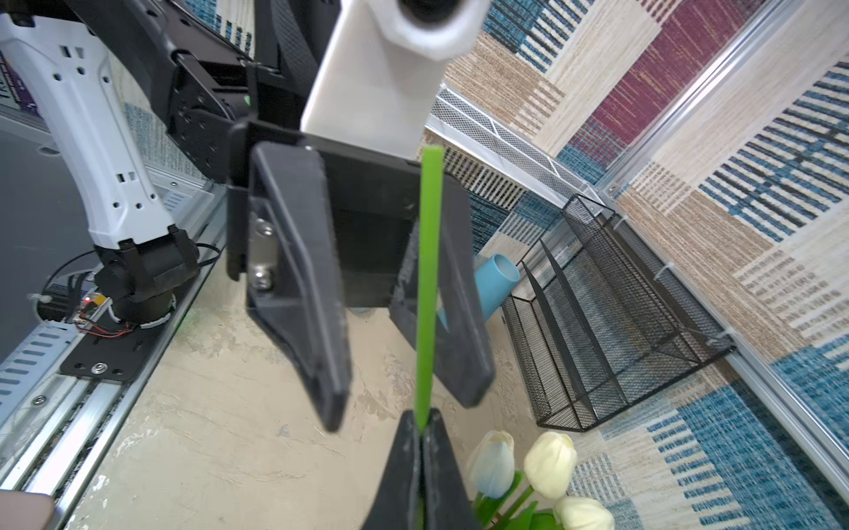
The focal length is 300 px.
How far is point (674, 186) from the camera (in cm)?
59.8
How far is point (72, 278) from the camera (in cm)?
42.0
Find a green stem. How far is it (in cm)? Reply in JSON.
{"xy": [431, 155], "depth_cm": 7.4}
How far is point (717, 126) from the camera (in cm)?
56.1
